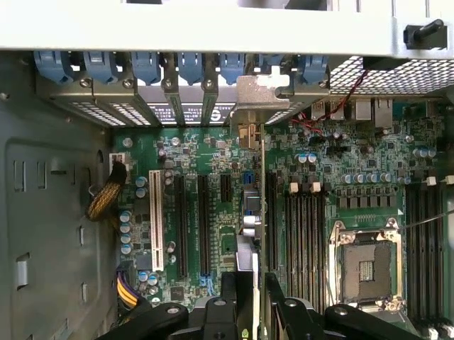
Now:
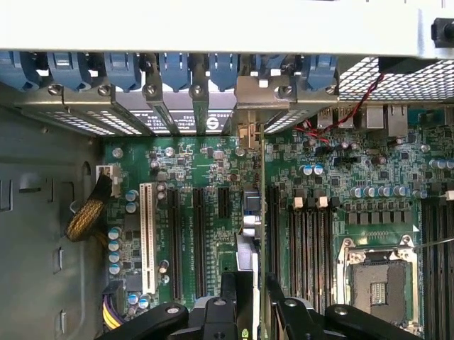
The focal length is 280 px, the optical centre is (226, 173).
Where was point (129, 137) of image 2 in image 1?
[138, 128]
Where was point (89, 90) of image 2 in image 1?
[115, 83]
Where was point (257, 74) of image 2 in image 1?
[259, 69]
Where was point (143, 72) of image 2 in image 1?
[162, 68]
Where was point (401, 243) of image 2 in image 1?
[387, 225]
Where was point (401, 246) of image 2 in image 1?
[387, 228]
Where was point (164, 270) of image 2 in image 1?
[172, 250]
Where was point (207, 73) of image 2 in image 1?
[217, 69]
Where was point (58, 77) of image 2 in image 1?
[92, 72]
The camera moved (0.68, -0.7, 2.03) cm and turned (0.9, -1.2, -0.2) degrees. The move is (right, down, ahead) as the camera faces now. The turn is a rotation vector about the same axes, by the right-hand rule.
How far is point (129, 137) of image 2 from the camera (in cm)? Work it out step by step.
Same point in image 1: (138, 128)
Lens distortion: small
With the camera's turn undone = (138, 128) rotated by (-0.9, 1.2, 0.2) degrees = (145, 132)
Shift in x = 145 − 129 = 16 px
Pixels from centre = 145 − 226 = -81 px
Depth = (focal length × move right − pixels from centre × move ahead) ÷ shift = (280 × 0.68 − (-81) × 2.03) ÷ 16 = (190.4 − (-164.43)) ÷ 16 = 354.83 ÷ 16 = 22.2 cm
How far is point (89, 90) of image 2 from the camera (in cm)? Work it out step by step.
Same point in image 1: (115, 83)
Lens distortion: small
With the camera's turn undone = (115, 83) rotated by (-0.9, 1.2, 0.2) degrees = (123, 88)
Shift in x = 123 − 89 = 34 px
Pixels from centre = 123 − 226 = -103 px
Depth = (focal length × move right − pixels from centre × move ahead) ÷ shift = (280 × 0.68 − (-103) × 2.03) ÷ 34 = (190.4 − (-209.09)) ÷ 34 = 399.49 ÷ 34 = 11.7 cm
